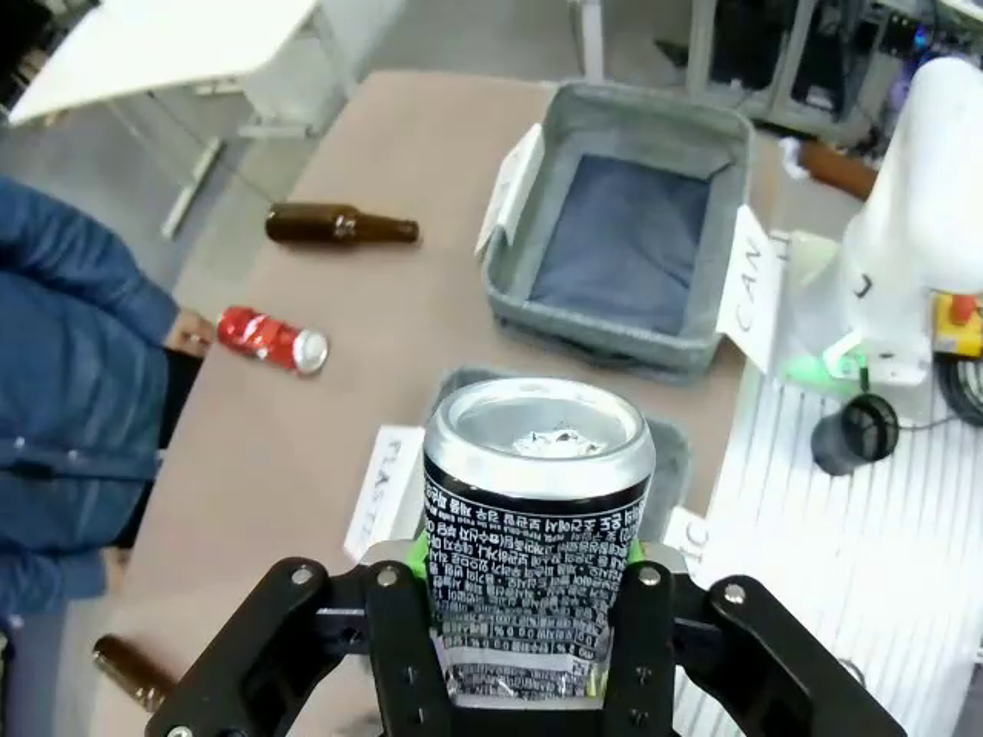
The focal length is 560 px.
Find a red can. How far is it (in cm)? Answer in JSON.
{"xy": [271, 337], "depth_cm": 57.7}
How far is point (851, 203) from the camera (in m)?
1.504
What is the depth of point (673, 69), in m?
1.804
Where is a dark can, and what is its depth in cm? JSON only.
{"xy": [533, 538], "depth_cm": 9.8}
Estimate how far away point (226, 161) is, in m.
2.013
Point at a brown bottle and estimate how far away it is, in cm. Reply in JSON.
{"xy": [340, 224], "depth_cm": 61.1}
